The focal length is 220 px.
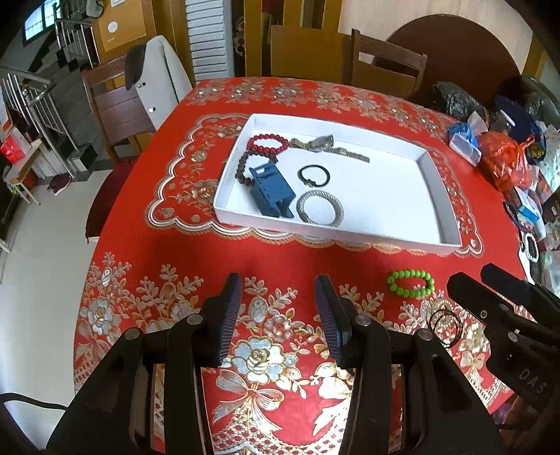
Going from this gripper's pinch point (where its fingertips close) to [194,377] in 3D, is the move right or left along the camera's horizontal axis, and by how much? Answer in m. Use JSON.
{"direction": "left", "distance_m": 0.025}

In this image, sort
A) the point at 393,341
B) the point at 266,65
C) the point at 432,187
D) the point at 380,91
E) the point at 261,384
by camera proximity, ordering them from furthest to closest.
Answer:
the point at 266,65 > the point at 380,91 > the point at 432,187 > the point at 261,384 > the point at 393,341

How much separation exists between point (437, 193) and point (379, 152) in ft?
0.424

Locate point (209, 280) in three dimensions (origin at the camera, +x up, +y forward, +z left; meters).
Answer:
(-0.056, 0.223, 0.074)

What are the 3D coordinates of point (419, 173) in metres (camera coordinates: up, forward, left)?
(0.103, 0.327, -0.264)

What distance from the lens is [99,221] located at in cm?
60.9

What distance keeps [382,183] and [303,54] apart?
81.5 cm

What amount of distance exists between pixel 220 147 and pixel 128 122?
0.702 m

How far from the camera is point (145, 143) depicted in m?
1.108

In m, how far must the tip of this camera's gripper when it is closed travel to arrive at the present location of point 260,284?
0.097

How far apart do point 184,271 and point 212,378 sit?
12.1 cm

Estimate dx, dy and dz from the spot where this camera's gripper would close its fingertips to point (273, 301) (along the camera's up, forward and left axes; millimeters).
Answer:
(-41, 84, 4)

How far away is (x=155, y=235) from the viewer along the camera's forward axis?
247 mm

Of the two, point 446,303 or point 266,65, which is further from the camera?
point 266,65

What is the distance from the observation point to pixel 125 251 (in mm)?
232

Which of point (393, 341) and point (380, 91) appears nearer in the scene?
point (393, 341)

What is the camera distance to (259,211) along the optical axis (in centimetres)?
26.8

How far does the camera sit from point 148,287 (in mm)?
212

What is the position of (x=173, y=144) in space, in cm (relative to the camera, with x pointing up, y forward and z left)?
(15.3, 33.9, 19.0)

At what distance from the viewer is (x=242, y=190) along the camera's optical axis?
0.284 m

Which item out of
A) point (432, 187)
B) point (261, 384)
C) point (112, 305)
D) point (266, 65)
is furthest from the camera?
point (266, 65)

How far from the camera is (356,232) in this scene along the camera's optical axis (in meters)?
0.225

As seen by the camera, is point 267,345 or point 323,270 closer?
point 267,345

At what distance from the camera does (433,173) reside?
0.979 ft

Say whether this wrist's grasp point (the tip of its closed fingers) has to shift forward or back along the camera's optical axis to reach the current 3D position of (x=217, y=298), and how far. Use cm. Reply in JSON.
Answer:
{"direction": "back", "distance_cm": 3.7}

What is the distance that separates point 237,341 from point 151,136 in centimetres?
131.1

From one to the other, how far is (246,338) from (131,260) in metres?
0.173
